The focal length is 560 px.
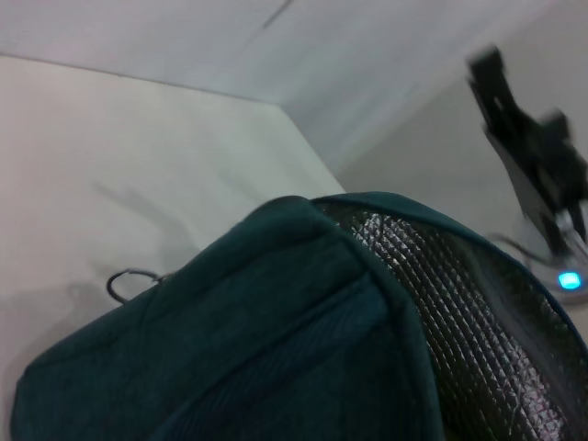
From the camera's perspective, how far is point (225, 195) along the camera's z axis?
544 mm

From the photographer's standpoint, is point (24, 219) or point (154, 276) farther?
point (154, 276)

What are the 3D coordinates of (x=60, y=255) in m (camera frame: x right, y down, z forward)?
(-0.136, 0.019, 0.338)

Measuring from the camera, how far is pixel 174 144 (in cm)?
52.5

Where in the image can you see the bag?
[258, 349]

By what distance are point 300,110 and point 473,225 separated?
85.8 cm

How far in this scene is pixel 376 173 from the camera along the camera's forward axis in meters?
1.676

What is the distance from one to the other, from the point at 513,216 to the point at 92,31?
53.73 inches

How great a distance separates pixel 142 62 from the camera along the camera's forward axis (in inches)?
20.45

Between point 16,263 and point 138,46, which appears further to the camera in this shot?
point 138,46

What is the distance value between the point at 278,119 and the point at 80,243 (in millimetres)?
491

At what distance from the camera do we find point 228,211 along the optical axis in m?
0.529

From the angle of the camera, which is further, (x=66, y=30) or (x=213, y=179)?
(x=213, y=179)

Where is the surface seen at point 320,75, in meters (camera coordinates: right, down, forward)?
(0.048, -0.221, 0.838)

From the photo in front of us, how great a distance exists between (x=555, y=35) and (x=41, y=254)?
4.889 feet

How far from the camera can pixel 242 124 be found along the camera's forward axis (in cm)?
68.4

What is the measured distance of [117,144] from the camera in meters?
0.453

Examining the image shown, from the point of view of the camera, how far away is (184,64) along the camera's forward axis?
56.7 cm
